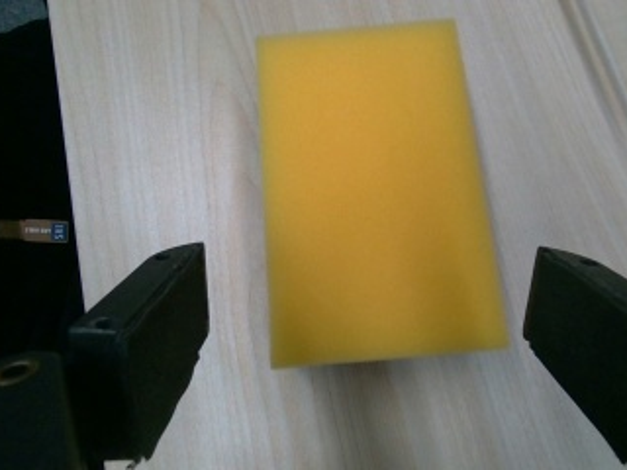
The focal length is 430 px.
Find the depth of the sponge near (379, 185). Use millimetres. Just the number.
133

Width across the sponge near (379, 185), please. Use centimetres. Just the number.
6.8

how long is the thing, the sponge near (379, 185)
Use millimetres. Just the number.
109

